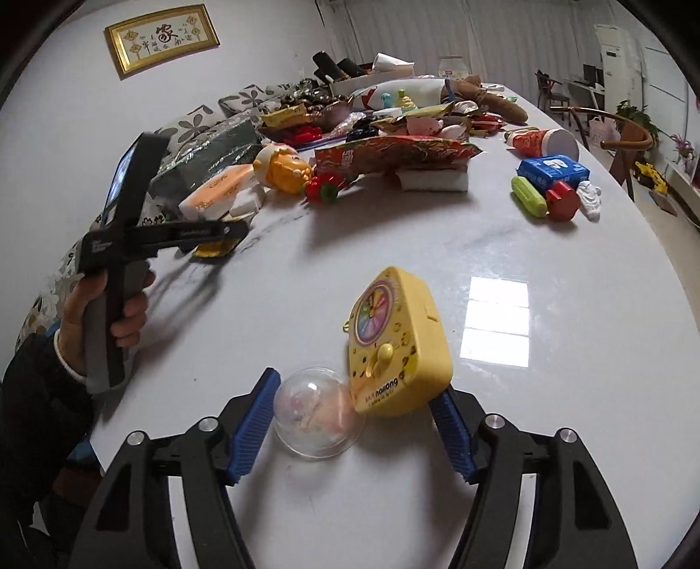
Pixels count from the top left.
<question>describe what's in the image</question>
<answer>A gripper with blue pads is at a white table with a yellow toy and a clear plastic ball near its jaws, a hand holding a dark device on the left, and a pile of assorted items farther back.</answer>
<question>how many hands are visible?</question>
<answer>There is one hand visible.</answer>
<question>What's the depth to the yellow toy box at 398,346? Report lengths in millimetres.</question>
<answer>95 mm</answer>
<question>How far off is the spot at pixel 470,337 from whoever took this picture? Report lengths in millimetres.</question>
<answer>133 mm</answer>
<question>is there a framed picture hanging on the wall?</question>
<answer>Yes, at the upper left.</answer>
